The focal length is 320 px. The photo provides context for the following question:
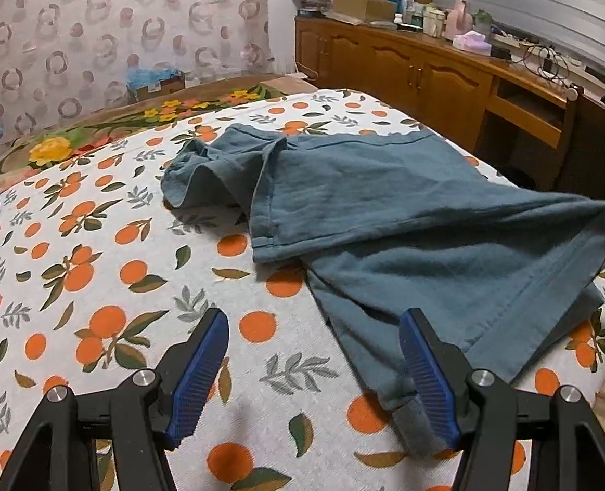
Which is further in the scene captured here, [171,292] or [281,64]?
[281,64]

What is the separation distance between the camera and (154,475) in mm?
46

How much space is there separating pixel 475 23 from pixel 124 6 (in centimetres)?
195.6

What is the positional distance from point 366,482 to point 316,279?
121 mm

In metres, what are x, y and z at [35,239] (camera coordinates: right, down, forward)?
(-0.251, -0.004, 0.225)

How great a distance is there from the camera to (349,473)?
0.121 m

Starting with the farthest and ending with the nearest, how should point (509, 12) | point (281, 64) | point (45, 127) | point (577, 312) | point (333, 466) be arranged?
point (281, 64)
point (45, 127)
point (509, 12)
point (577, 312)
point (333, 466)

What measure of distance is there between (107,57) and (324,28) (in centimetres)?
136.3

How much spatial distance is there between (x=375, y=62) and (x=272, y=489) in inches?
70.24

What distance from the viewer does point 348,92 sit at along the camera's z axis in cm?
44.1

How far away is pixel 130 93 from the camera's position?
5.189 ft

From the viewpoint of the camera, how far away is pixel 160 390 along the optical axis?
0.072 m

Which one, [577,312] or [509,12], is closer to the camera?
[577,312]

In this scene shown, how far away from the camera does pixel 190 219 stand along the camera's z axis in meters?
0.243

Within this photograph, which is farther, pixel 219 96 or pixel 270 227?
pixel 219 96

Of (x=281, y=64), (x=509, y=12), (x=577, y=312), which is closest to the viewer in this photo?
(x=577, y=312)

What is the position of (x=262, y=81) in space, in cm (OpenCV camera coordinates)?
(-18.9, -75.2, 134.2)

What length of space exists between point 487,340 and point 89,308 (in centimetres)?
24.2

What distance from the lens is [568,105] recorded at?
20.53 inches

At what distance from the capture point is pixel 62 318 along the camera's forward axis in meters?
0.173

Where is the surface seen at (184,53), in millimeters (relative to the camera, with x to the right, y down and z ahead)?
(-754, -1209, 1680)

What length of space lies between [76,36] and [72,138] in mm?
963

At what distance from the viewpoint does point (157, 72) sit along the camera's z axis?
5.254 ft
